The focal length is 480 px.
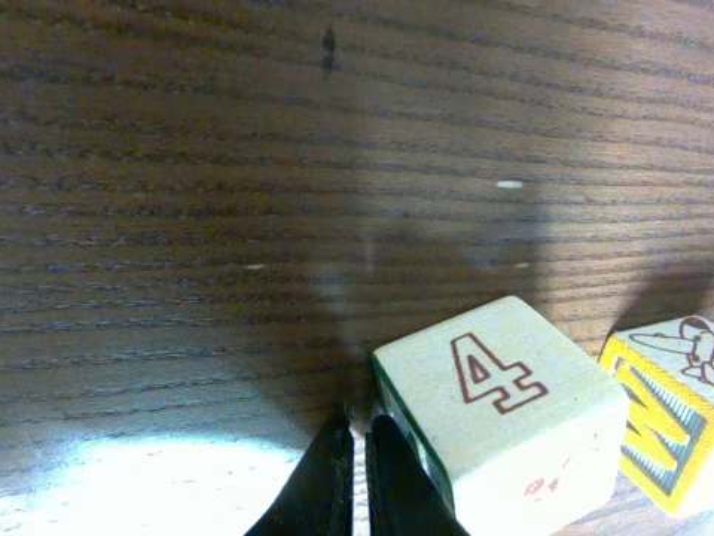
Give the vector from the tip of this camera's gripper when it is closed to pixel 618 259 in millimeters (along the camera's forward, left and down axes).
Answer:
(7, -56, -36)

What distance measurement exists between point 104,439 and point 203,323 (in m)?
0.026

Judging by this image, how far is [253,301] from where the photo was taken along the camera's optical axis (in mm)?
75

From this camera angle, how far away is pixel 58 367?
0.069 metres

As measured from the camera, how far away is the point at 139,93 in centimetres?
5.6

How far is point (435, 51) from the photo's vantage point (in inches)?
2.63

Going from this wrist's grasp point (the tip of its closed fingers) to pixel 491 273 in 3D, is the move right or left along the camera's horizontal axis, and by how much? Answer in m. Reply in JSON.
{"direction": "right", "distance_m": 0.026}

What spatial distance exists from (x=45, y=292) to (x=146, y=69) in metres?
0.032

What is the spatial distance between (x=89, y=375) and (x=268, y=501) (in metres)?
0.047

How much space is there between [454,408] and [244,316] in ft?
0.119

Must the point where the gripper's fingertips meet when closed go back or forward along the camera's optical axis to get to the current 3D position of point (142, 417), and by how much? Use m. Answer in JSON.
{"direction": "back", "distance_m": 0.018}

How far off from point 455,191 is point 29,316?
0.212 ft

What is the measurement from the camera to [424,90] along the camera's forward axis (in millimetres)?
69

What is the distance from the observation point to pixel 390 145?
0.071 m

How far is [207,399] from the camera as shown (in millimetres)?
81

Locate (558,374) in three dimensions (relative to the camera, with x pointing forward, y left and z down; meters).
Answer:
(0.080, -0.034, 0.018)

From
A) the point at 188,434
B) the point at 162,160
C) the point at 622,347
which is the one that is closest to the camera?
the point at 162,160

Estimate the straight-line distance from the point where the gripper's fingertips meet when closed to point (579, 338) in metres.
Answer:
0.056

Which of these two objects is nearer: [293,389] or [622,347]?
[293,389]

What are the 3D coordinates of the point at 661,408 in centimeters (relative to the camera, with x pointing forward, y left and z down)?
(10.1, -6.5, 3.0)

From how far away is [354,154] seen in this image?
0.070m

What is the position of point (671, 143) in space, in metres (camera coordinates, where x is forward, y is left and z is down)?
(0.092, -0.060, -0.024)

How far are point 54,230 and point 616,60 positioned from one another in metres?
0.087

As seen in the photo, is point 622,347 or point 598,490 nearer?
point 598,490

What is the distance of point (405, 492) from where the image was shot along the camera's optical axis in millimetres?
63

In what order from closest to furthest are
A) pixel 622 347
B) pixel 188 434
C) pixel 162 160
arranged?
pixel 162 160 → pixel 188 434 → pixel 622 347
